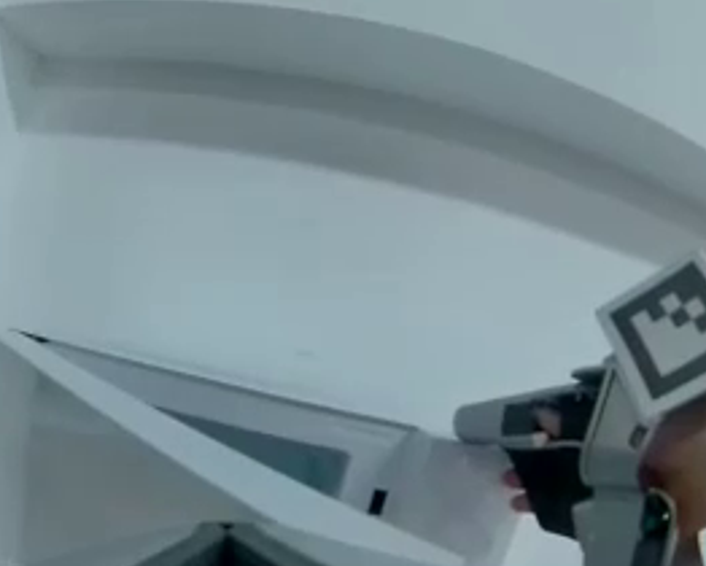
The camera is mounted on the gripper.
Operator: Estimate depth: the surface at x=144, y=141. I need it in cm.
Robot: 58.5 cm
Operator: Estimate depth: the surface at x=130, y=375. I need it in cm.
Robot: 28.4 cm
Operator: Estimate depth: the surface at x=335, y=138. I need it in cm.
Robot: 64.7 cm
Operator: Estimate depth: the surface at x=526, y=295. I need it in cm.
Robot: 67.9 cm
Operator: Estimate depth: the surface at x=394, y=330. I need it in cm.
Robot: 62.5 cm
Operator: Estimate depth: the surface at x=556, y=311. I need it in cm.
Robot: 68.8 cm
